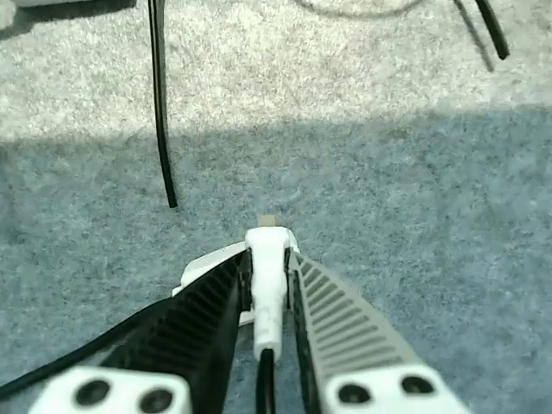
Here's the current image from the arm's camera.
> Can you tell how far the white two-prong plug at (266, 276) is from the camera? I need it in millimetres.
127 millimetres
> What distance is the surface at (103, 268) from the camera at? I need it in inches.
7.1 inches
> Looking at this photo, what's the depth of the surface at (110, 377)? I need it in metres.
0.075 metres
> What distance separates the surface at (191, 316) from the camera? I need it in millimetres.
99 millimetres
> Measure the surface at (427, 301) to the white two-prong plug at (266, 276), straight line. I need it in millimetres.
109 millimetres
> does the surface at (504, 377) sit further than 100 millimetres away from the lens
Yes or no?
Yes
